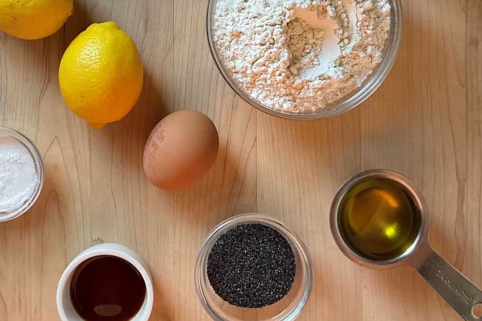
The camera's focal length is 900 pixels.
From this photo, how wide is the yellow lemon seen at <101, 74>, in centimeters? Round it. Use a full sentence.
Measured across, the yellow lemon seen at <101, 74> comes to 5 centimeters.

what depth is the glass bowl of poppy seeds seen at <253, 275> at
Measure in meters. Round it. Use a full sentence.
In this image, the depth of the glass bowl of poppy seeds seen at <253, 275> is roughly 0.60 meters.

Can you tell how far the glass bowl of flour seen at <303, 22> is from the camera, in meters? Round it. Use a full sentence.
The depth of the glass bowl of flour seen at <303, 22> is 0.57 meters.

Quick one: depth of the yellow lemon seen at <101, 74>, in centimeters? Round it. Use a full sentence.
The camera is separated from the yellow lemon seen at <101, 74> by 56 centimeters.

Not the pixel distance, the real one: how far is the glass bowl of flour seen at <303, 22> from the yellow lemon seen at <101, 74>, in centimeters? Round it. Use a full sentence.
Between the glass bowl of flour seen at <303, 22> and the yellow lemon seen at <101, 74>, the distance is 13 centimeters.

